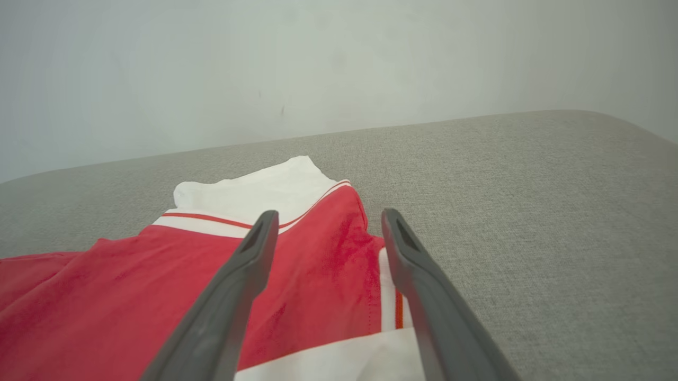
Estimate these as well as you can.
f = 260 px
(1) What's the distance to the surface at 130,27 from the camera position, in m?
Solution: 0.414 meters.
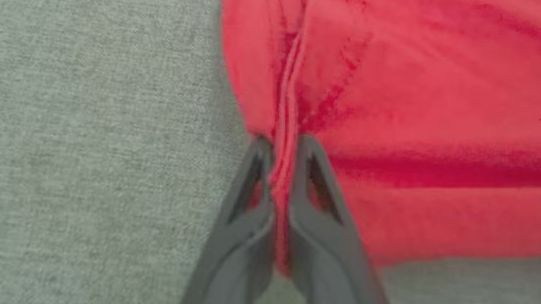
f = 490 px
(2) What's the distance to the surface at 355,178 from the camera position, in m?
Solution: 0.129 meters.
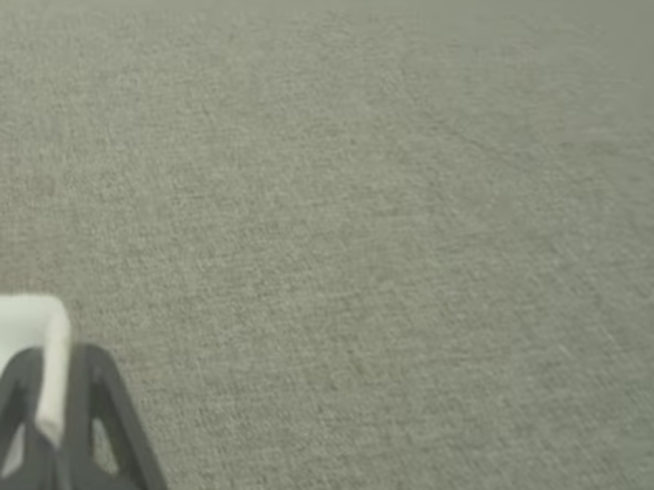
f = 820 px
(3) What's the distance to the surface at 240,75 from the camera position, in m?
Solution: 0.288 meters.
